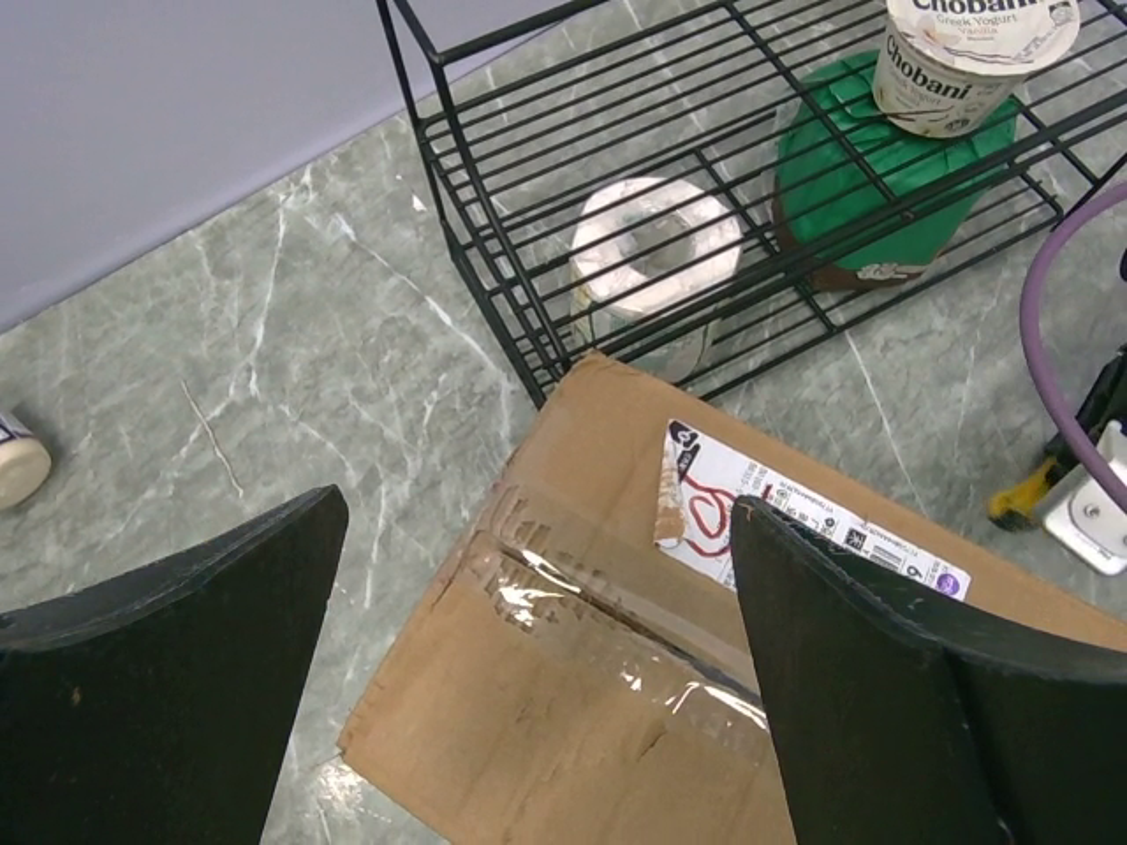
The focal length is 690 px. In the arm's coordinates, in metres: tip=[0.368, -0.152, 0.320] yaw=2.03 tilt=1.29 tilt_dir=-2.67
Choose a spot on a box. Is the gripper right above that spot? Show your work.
Box: at (560, 696)
Spot straight below the gripper: (554, 597)
Error right in the image ≈ 0.003 m
Error up in the image ≈ -0.034 m
Image right, in the arm's axes = (cos(yaw), sin(yaw)) = (cos(2.03), sin(2.03)) = (-0.443, 0.896)
Image up, in the arm's axes = (-sin(yaw), cos(yaw)) = (-0.896, -0.443)
Move = error right × image right + error up × image up = 0.003 × (-0.443, 0.896) + (-0.034) × (-0.896, -0.443) = (0.029, 0.018) m
Goal = tip + move = (0.368, -0.152) + (0.029, 0.018) = (0.397, -0.134) m
Distance to move = √(0.029² + 0.018²) = 0.034 m
Lined up (within 0.02 m)? 0.034 ≥ 0.02, so no
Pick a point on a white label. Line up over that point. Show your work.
White label: at (714, 474)
Spot straight below the gripper: (554, 597)
Error right in the image ≈ 0.062 m
Error up in the image ≈ 0.049 m
Image right, in the arm's axes = (cos(yaw), sin(yaw)) = (cos(2.03), sin(2.03)) = (-0.443, 0.896)
Image up, in the arm's axes = (-sin(yaw), cos(yaw)) = (-0.896, -0.443)
Move = error right × image right + error up × image up = 0.062 × (-0.443, 0.896) + 0.049 × (-0.896, -0.443) = (-0.071, 0.034) m
Goal = tip + move = (0.368, -0.152) + (-0.071, 0.034) = (0.297, -0.118) m
Distance to move = √((-0.071)² + 0.034²) = 0.079 m
Already lined up (within 0.02 m)? 0.079 ≥ 0.02, so no
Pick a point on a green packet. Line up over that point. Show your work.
Green packet: at (893, 259)
Spot straight below the gripper: (554, 597)
Error right in the image ≈ 0.217 m
Error up in the image ≈ 0.244 m
Image right, in the arm's axes = (cos(yaw), sin(yaw)) = (cos(2.03), sin(2.03)) = (-0.443, 0.896)
Image up, in the arm's axes = (-sin(yaw), cos(yaw)) = (-0.896, -0.443)
Move = error right × image right + error up × image up = 0.217 × (-0.443, 0.896) + 0.244 × (-0.896, -0.443) = (-0.315, 0.086) m
Goal = tip + move = (0.368, -0.152) + (-0.315, 0.086) = (0.053, -0.066) m
Distance to move = √((-0.315)² + 0.086²) = 0.327 m
Already lined up (within 0.02 m)? 0.327 ≥ 0.02, so no
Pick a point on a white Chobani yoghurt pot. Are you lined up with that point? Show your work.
White Chobani yoghurt pot: at (953, 60)
Spot straight below the gripper: (554, 597)
Error right in the image ≈ 0.191 m
Error up in the image ≈ 0.258 m
Image right, in the arm's axes = (cos(yaw), sin(yaw)) = (cos(2.03), sin(2.03)) = (-0.443, 0.896)
Image up, in the arm's axes = (-sin(yaw), cos(yaw)) = (-0.896, -0.443)
Move = error right × image right + error up × image up = 0.191 × (-0.443, 0.896) + 0.258 × (-0.896, -0.443) = (-0.316, 0.057) m
Goal = tip + move = (0.368, -0.152) + (-0.316, 0.057) = (0.052, -0.095) m
Distance to move = √((-0.316)² + 0.057²) = 0.321 m
Lined up (within 0.02 m)? 0.321 ≥ 0.02, so no
